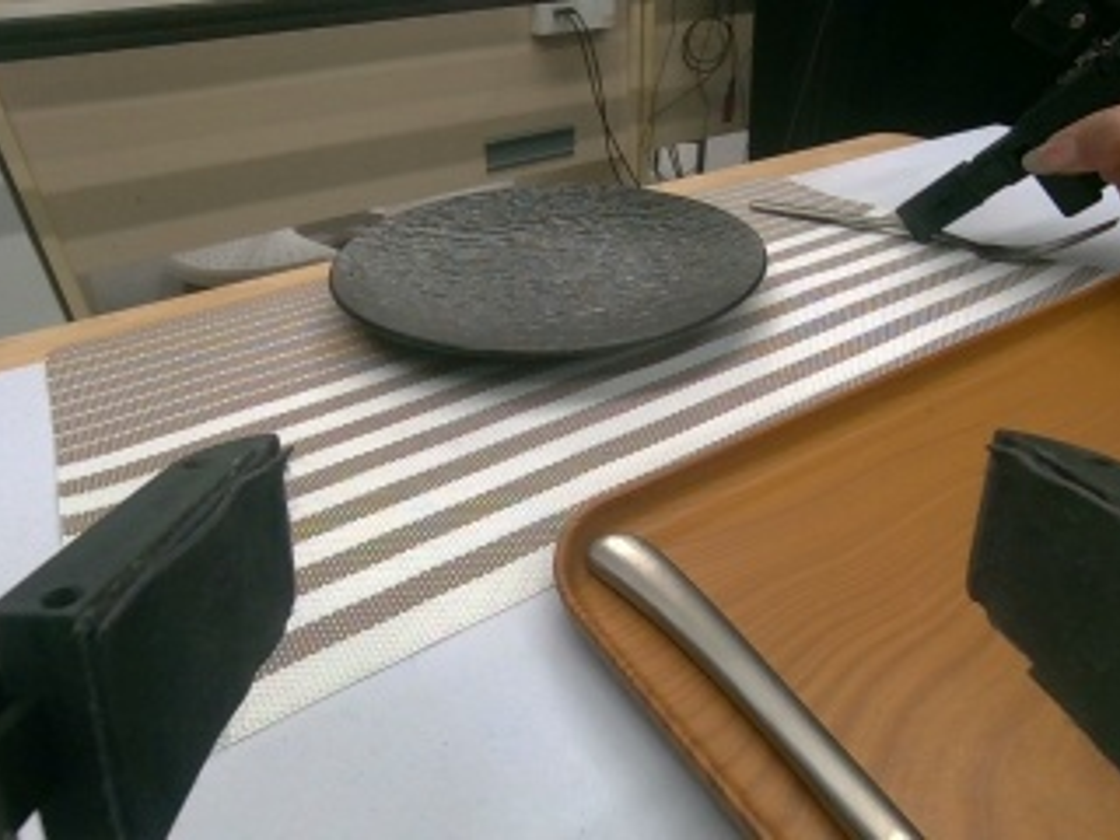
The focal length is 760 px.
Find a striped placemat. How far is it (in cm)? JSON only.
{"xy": [418, 435], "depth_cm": 27.9}
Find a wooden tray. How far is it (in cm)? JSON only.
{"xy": [890, 526], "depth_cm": 22.4}
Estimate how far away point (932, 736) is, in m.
0.166
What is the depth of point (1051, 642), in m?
0.084
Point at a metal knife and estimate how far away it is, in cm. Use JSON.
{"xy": [733, 673], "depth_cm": 17.8}
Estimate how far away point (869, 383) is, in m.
0.273
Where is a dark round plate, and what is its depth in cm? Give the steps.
Position in the image: (551, 271)
Opposite edges: (330, 273), (761, 273)
Size in pixels = 761 - 330 = 431 px
Physical size ≈ 19.7 cm
Depth = focal length · physical size / size in pixels = 760 · 19.7 / 431 = 34.7 cm
